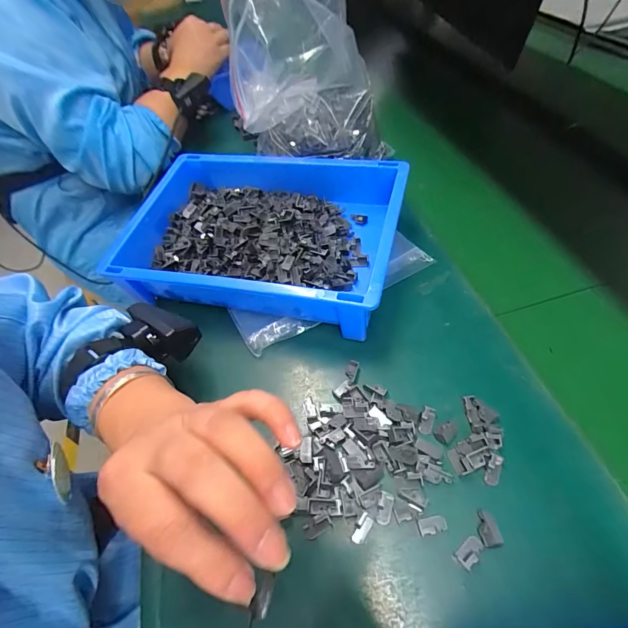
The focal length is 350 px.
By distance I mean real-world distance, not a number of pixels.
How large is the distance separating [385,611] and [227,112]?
2.539 ft

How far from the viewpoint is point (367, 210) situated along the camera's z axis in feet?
1.42

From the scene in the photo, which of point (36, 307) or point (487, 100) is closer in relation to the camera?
point (36, 307)

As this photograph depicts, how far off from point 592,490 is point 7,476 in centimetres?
39.2

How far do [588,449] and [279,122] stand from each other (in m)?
0.46

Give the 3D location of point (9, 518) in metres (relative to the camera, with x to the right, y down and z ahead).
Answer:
(-0.174, 0.116, 0.197)

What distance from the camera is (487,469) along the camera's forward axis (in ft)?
0.89

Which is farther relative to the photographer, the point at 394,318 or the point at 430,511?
the point at 394,318

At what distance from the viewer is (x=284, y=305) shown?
0.34m

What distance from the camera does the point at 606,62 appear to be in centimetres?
66.3

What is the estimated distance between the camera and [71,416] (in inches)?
10.02

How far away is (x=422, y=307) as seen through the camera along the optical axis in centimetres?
36.8

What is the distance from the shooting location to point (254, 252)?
0.38 m

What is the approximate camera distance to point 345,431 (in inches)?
11.56

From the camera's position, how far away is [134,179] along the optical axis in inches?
21.99

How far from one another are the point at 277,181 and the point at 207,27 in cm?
35.7

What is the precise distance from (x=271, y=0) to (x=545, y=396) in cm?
43.8

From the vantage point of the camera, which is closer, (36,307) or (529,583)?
(529,583)

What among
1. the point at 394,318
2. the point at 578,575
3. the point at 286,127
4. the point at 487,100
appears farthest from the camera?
the point at 487,100

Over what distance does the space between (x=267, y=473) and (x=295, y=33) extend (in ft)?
1.31

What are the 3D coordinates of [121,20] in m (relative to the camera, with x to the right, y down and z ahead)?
(-0.390, -0.595, 0.701)

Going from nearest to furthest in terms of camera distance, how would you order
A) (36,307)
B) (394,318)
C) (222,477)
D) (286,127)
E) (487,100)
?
(222,477) < (36,307) < (394,318) < (286,127) < (487,100)

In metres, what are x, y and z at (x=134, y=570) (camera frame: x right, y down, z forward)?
(-0.156, 0.222, 0.301)
